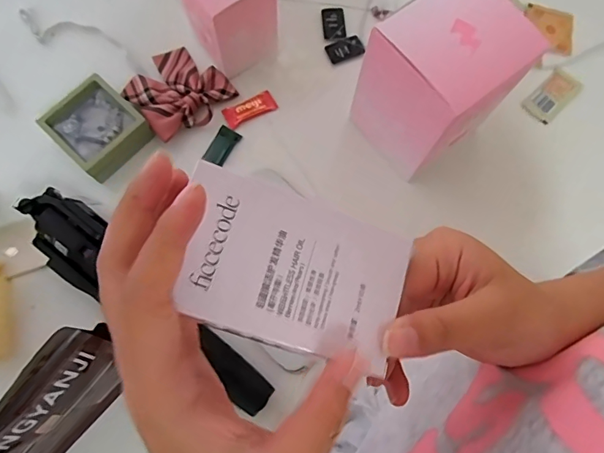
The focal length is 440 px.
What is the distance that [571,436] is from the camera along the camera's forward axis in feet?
0.60

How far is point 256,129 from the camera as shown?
55.7cm

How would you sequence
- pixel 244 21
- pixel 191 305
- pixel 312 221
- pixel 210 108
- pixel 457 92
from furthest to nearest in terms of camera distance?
1. pixel 210 108
2. pixel 244 21
3. pixel 457 92
4. pixel 312 221
5. pixel 191 305

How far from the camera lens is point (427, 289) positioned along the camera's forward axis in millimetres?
203

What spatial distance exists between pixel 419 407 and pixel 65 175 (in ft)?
1.58

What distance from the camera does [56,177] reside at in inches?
21.34

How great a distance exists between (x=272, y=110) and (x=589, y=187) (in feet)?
1.38

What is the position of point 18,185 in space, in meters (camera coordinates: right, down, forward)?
(-0.341, -0.049, 0.534)

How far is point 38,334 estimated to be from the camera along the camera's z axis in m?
0.49

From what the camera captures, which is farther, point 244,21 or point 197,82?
point 197,82

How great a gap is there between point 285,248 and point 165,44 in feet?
1.65

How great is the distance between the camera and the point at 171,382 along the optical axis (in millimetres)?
155

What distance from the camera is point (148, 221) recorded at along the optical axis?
169 mm

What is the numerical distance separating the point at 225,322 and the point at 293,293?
0.096 ft

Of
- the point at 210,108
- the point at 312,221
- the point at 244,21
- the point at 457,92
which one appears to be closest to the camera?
the point at 312,221

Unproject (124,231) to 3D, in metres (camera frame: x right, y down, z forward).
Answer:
(-0.066, 0.002, 0.166)

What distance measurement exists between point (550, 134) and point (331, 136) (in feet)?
0.94

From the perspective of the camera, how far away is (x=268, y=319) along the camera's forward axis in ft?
0.57

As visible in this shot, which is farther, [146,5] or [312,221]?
[146,5]

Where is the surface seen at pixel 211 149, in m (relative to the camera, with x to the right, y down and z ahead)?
(-0.112, -0.095, 0.550)

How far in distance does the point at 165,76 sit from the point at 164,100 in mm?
43

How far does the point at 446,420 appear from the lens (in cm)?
25.0

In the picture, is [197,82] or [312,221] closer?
[312,221]
